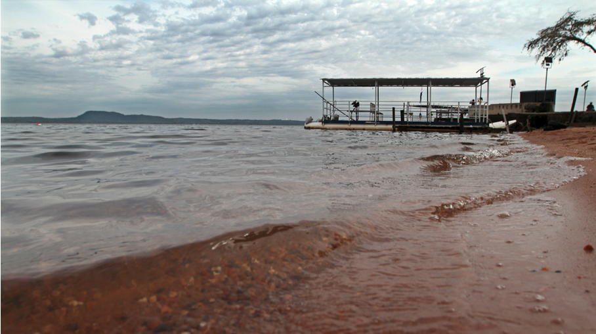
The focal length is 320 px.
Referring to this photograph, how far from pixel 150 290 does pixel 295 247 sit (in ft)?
2.55

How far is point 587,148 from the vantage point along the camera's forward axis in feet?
24.3

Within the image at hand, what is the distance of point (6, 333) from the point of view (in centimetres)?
117

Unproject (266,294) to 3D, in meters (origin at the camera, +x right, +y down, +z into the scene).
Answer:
(-0.14, 0.55, 1.38)

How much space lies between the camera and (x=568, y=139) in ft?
36.6

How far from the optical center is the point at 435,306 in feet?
4.09

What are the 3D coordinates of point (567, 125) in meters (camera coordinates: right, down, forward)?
(16.78, -2.55, 19.75)

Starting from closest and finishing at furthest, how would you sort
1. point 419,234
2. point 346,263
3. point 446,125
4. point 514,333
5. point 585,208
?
point 514,333 → point 346,263 → point 419,234 → point 585,208 → point 446,125

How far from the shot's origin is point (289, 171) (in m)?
4.81

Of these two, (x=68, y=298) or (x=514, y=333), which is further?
(x=68, y=298)

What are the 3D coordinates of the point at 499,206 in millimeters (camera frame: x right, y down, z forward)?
(1786, 346, 2807)

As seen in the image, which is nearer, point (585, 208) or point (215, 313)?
point (215, 313)

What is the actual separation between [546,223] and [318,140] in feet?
36.3

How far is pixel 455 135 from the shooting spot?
18375mm

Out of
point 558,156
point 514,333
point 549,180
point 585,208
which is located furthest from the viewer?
point 558,156

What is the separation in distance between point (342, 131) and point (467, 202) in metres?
19.5

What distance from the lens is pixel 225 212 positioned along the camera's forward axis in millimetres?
2631

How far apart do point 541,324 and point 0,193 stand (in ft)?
13.8

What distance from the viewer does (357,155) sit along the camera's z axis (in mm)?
7598

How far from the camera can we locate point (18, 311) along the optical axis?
1.26 meters

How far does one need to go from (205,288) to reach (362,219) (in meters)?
1.32

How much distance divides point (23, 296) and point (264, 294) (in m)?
1.03
